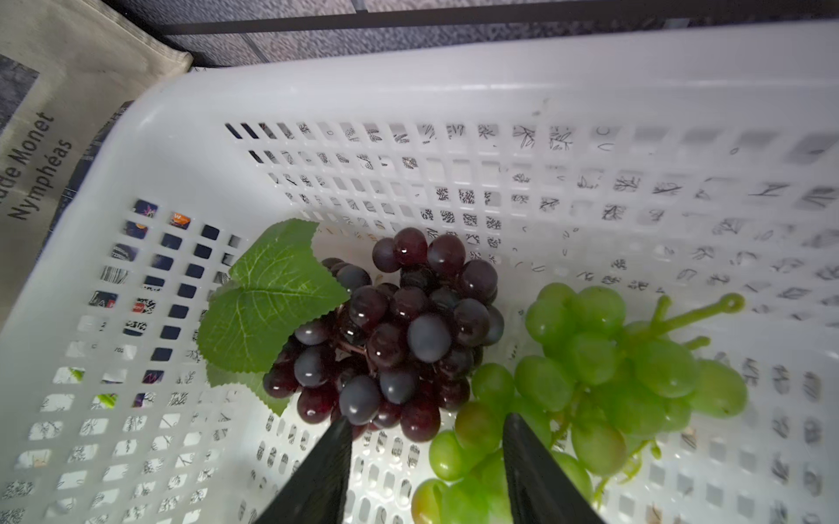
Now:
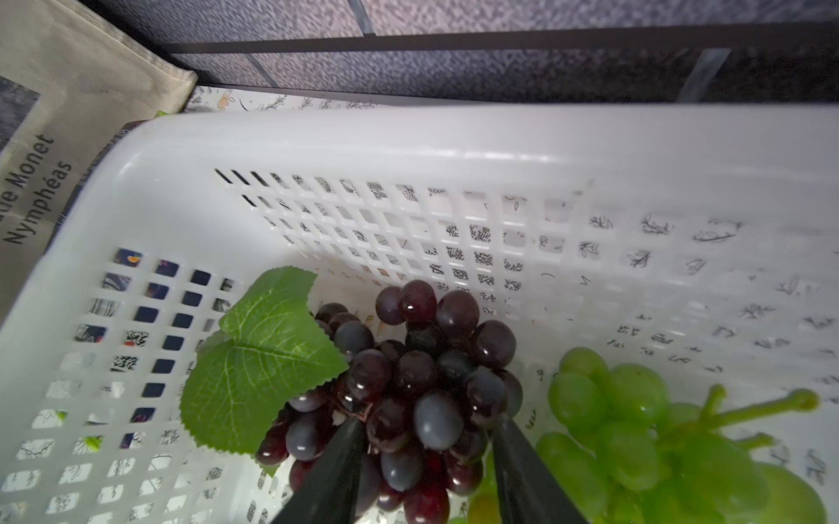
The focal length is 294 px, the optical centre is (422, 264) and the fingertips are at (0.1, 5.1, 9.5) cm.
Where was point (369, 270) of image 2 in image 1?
[366, 224]
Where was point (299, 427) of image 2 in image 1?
[305, 357]
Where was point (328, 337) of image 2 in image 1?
[331, 275]
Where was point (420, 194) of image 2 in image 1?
[410, 132]
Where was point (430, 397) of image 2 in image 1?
[421, 317]
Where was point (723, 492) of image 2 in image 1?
[665, 378]
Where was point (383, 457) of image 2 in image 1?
[381, 377]
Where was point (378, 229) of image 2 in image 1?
[374, 175]
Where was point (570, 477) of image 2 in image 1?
[542, 380]
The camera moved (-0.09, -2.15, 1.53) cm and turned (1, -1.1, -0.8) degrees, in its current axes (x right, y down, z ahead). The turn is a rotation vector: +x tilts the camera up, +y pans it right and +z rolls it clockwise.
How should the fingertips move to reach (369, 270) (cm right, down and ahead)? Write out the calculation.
Match in image 1: (366, 224)
Lens distortion: small
Corrected for the turn = (366, 224) rotated by (-1, 1.1, 0.8) degrees = (372, 229)
Parallax in y = 229 − 270 = -41 px
Pixels from centre = 229 − 264 = -35 px
Depth = (focal length × move down − pixels from centre × move ahead) / parallax = (294 × (-2.15) − (-35) × 1.53) / (-41) = (-632.1 − (-53.55)) / (-41) = -578.55 / (-41) = 14.1 cm
Right of the camera = (x − centre x) × depth / focal length = (369 − 422) × 14.1 / 294 = -2.5 cm
Down from the camera = (y − centre y) × depth / focal length = (270 − 264) × 14.1 / 294 = 0.3 cm
Offset = (right, down, depth) − fingertips = (-2.5, 0.3, 14.1) − (0.1, 5.1, 9.5) = (-2.6, -4.8, 4.6) cm
Between the fingers? no
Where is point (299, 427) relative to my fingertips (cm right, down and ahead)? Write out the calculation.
Match in image 1: (305, 357)
Lens distortion: small
Corrected for the turn = (305, 357) rotated by (-1, 1.1, 0.8) degrees = (310, 360)
Parallax in y = 360 − 427 = -67 px
Pixels from centre = 360 − 264 = 96 px
Depth = (focal length × move down − pixels from centre × move ahead) / parallax = (294 × (-2.15) − 96 × 1.53) / (-67) = (-632.1 − 146.88) / (-67) = -778.98 / (-67) = 11.6 cm
Right of the camera ≈ -4.9 cm
Down from the camera ≈ 6.0 cm
Offset = (right, down, depth) − fingertips = (-4.9, 6.0, 11.6) − (0.1, 5.1, 9.5) = (-5.0, 0.9, 2.1) cm
Between the fingers? no
